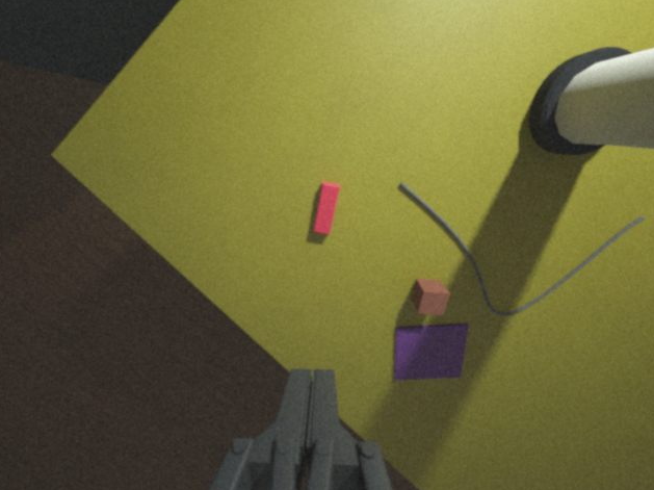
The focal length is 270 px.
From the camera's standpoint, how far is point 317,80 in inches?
10.24

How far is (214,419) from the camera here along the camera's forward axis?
56.88 inches

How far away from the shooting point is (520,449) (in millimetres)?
473

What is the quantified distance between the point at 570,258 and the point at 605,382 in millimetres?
243

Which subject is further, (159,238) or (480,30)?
(159,238)

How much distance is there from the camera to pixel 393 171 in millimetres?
292

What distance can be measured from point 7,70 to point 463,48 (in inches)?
51.98

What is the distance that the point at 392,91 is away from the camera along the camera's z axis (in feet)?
0.86

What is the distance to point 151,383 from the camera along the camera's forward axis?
4.410 ft

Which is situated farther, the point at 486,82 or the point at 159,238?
the point at 159,238

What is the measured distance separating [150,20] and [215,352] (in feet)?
4.04

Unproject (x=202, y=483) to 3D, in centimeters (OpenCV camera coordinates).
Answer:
(-78.9, 150.2, 167.4)

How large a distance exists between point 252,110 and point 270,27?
73 mm

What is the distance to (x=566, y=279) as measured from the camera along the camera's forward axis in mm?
337

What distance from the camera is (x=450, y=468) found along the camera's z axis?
0.50 metres

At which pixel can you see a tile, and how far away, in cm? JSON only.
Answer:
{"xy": [429, 351], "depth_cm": 38.2}

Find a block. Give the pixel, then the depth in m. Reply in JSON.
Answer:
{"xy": [325, 207], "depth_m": 0.296}

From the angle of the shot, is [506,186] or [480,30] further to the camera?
[506,186]

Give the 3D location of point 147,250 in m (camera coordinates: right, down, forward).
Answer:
(-0.721, 0.020, 1.062)
